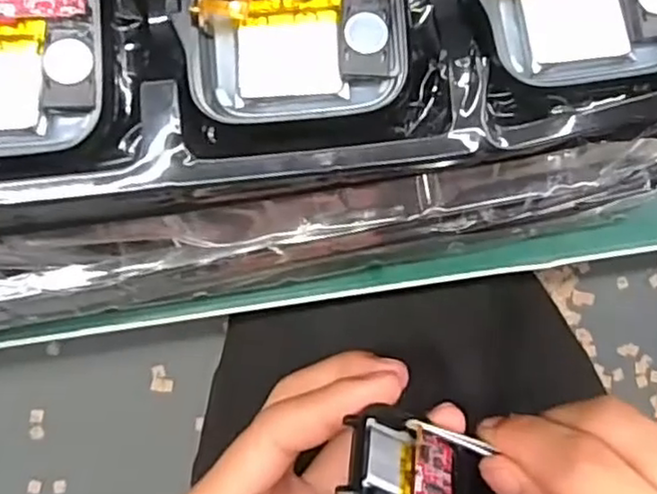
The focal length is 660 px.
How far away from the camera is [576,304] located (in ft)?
3.029

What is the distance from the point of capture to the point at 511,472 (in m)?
0.228

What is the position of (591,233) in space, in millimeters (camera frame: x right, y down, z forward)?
(87, -5, 210)

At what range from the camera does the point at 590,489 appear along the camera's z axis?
20.4 centimetres

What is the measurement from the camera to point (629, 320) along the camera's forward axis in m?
0.925

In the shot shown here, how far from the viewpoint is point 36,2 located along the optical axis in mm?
114

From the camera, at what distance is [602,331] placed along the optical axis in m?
0.929

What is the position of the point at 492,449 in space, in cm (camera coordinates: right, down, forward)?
(5.7, 6.6, 23.4)

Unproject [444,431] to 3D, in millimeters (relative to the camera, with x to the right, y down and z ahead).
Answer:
(42, 61, 238)

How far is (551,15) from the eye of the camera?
10.9 centimetres

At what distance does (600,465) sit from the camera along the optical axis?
0.205 m

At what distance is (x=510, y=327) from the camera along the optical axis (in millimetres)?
345
